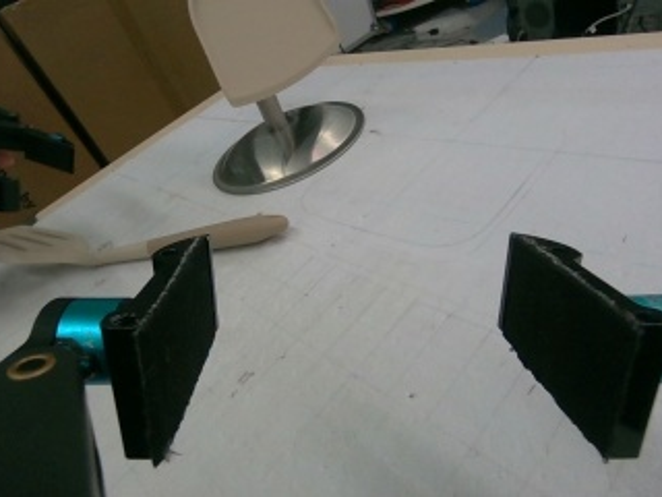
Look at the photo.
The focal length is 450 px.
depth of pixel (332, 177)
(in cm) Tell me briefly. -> Relative to the camera, pixel (332, 177) sits at a depth of 34.0 cm.
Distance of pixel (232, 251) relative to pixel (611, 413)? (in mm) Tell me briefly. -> As the crow flies, pixel (611, 413) to pixel (232, 251) is 265 mm.
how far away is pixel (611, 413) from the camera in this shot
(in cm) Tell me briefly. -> From where the picture was taken, pixel (611, 413) is about 7.0 cm away.
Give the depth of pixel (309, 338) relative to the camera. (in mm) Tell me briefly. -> Relative to the camera, pixel (309, 338) sits at a depth of 226 mm.
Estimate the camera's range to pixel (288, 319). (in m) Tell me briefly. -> The camera is separated from pixel (288, 319) by 0.241 m.
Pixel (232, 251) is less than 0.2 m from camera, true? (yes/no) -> no
